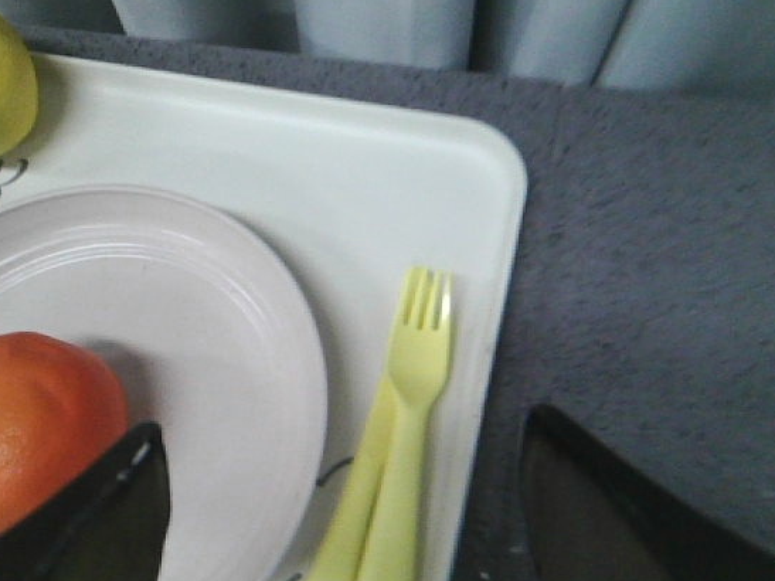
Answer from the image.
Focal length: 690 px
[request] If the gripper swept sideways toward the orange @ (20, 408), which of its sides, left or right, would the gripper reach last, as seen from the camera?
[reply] left
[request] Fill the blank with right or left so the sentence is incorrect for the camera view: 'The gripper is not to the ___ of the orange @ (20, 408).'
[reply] right
